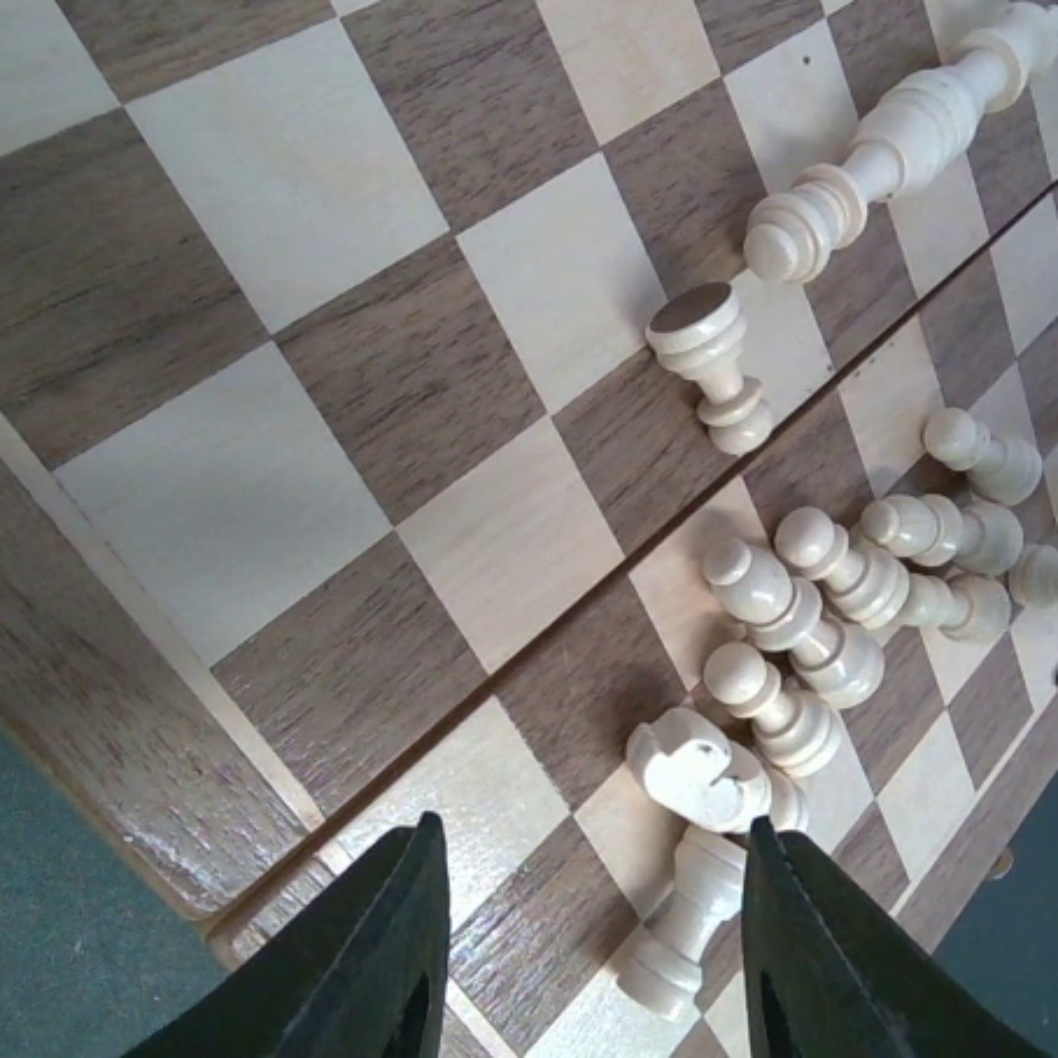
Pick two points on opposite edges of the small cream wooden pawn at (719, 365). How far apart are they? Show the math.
Actual size ≈ 2.8 cm
Endpoints: (680, 297), (762, 441)
Size in pixels = √((762 − 680)² + (441 − 297)²) = 166 px
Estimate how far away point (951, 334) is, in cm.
20.1
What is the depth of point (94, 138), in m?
0.102
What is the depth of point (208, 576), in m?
0.115
